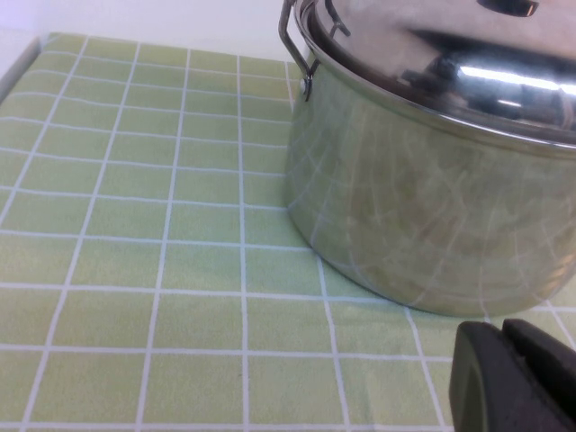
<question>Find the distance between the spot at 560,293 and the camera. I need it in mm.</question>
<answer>363</answer>
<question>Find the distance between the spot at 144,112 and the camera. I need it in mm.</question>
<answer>454</answer>
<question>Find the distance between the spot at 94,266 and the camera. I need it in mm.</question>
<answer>314</answer>
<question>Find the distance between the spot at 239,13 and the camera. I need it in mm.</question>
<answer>542</answer>
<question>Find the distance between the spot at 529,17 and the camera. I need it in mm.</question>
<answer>251</answer>
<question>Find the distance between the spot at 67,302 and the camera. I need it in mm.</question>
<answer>291</answer>
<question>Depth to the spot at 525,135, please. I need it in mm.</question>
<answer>231</answer>
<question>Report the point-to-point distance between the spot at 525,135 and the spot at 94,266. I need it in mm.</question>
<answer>235</answer>
